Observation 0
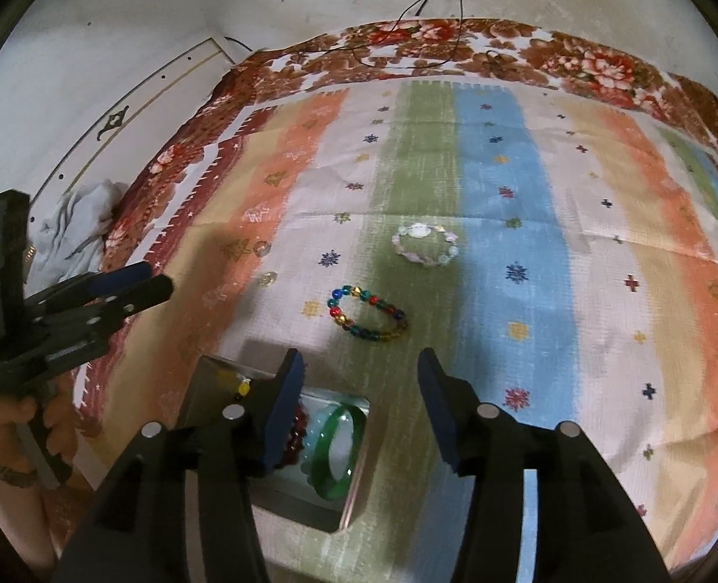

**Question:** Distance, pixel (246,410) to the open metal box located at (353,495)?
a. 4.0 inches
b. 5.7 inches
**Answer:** a. 4.0 inches

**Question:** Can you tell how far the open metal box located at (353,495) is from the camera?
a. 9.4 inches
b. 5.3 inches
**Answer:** b. 5.3 inches

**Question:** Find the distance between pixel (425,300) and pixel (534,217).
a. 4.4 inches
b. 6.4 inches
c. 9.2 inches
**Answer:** b. 6.4 inches

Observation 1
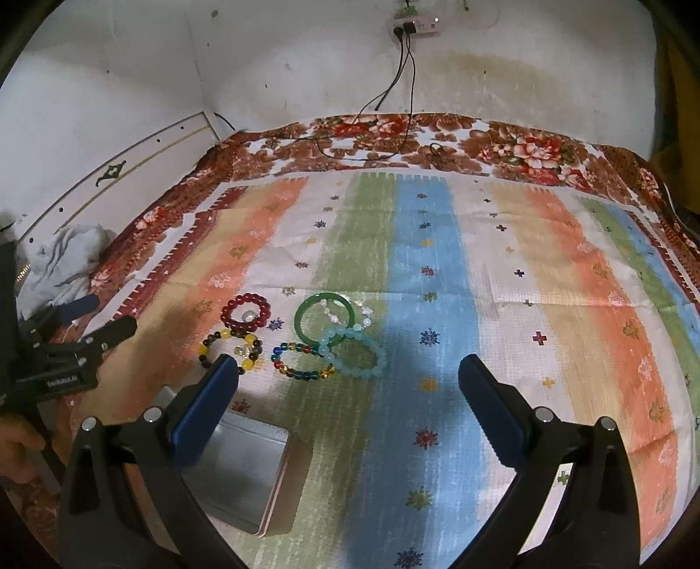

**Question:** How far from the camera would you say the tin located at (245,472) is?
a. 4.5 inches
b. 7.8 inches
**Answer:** b. 7.8 inches

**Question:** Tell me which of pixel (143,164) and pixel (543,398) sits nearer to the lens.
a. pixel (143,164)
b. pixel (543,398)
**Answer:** b. pixel (543,398)

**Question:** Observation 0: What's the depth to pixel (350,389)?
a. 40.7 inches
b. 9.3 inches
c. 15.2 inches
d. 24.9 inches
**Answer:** b. 9.3 inches

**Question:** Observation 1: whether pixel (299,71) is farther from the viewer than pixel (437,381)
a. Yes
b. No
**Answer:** a. Yes

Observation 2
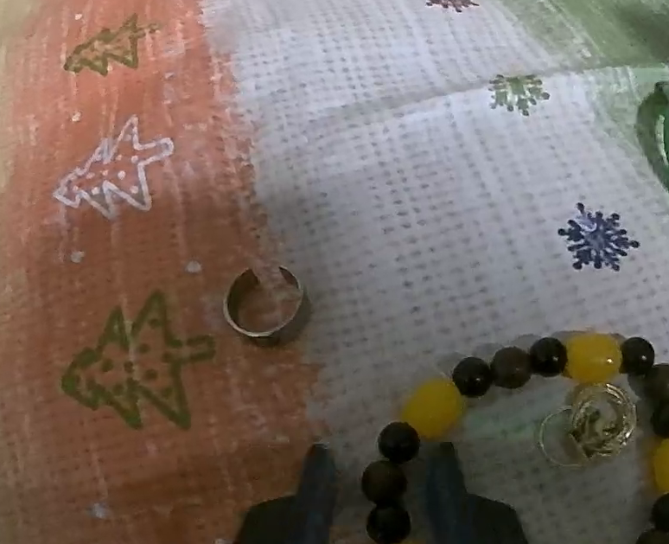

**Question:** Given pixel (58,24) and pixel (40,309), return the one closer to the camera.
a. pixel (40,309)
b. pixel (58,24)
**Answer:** a. pixel (40,309)

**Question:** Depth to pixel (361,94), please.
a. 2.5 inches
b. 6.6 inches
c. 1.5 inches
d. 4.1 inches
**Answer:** b. 6.6 inches

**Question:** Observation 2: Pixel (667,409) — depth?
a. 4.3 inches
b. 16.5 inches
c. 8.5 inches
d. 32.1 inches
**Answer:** a. 4.3 inches

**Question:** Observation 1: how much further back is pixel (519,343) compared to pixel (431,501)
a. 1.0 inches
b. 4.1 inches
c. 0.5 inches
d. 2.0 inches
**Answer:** b. 4.1 inches

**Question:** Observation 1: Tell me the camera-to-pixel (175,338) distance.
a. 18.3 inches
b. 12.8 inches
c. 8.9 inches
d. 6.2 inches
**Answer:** b. 12.8 inches

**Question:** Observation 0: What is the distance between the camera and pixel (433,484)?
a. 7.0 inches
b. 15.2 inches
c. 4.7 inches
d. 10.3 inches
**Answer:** a. 7.0 inches

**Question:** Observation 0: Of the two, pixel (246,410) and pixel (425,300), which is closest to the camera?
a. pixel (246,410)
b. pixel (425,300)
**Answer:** a. pixel (246,410)

